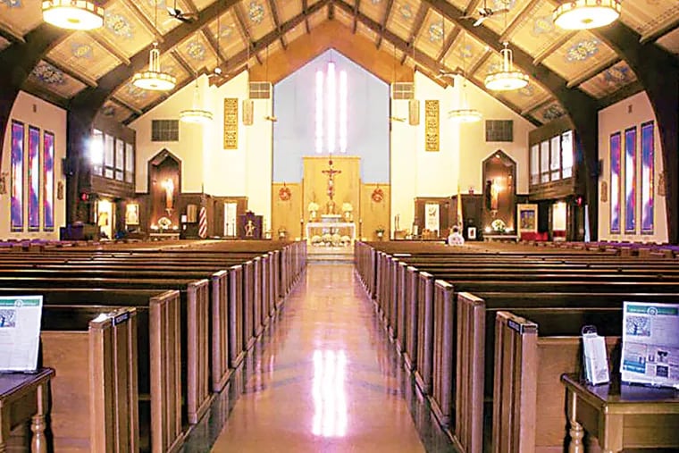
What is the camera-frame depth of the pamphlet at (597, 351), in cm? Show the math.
Edge pixels: (592, 325), (598, 385)
Actual span across the line of sight ≈ 19.0 cm
Span in the image = √((598 − 592)² + (385 − 325)²) = 60 px
Focal length ≈ 630 px
Distance = focal length × actual span ÷ span in the image = 630 × 19.0 ÷ 60 = 199.5 cm
